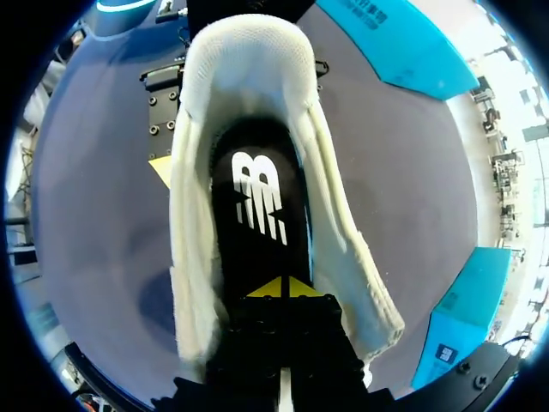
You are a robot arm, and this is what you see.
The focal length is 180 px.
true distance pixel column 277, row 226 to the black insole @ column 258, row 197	21 mm.
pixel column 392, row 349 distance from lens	190 mm.
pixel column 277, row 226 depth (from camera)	109 mm.
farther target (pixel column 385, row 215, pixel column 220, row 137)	Pixel column 385, row 215.
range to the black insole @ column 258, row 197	107 mm.
